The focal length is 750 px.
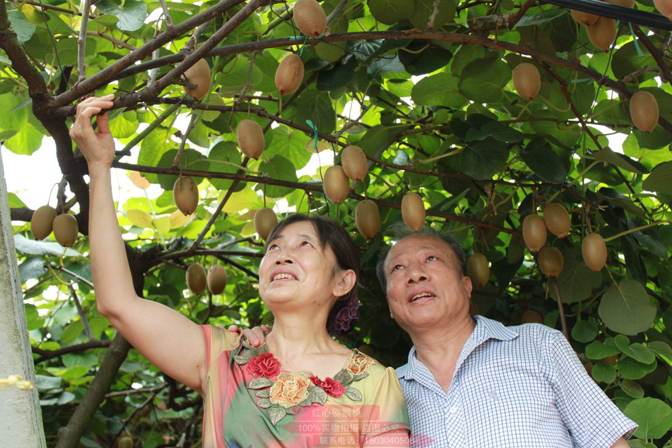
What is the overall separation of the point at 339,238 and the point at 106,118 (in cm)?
54

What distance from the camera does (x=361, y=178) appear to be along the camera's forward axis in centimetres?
167

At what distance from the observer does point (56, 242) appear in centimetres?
234

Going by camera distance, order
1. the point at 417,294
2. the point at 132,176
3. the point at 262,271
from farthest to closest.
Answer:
the point at 132,176, the point at 417,294, the point at 262,271

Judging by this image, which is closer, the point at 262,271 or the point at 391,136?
the point at 262,271

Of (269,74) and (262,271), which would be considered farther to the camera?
(269,74)

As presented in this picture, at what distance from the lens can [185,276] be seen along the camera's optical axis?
253 centimetres

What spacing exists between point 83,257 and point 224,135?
577mm

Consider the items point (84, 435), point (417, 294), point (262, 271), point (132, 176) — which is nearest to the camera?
point (262, 271)

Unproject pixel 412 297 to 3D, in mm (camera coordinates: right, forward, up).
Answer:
(181, 1774, -173)

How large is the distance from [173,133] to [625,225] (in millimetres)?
1276

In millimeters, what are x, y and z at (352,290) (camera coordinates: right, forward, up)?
(35, 1600, -143)

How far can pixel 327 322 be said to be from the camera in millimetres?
1598

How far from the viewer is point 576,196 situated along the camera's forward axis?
199cm

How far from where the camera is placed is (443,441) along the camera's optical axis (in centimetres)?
156

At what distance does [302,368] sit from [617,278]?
1.16m

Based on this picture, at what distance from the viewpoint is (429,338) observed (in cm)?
177

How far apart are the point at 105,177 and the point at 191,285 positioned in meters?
1.01

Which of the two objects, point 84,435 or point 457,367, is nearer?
point 457,367

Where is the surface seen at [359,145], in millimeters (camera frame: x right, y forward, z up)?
(62, 2004, 208)

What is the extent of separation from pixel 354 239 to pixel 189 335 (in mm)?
1111

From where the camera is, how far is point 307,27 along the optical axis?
55.4 inches

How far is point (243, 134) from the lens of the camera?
162 cm
